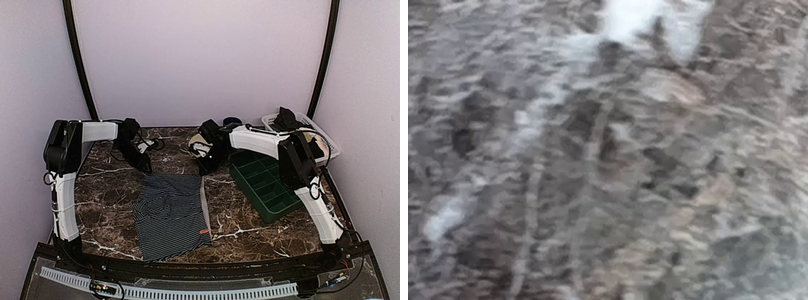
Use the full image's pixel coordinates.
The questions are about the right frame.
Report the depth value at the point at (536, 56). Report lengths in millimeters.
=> about 90mm
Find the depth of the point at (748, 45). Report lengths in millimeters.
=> about 95mm
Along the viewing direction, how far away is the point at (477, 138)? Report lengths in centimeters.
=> about 8.8cm
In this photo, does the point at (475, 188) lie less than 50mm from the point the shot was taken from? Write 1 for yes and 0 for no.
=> 0
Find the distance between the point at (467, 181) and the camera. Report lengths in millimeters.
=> about 87mm
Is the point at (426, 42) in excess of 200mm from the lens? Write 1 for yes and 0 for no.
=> 0
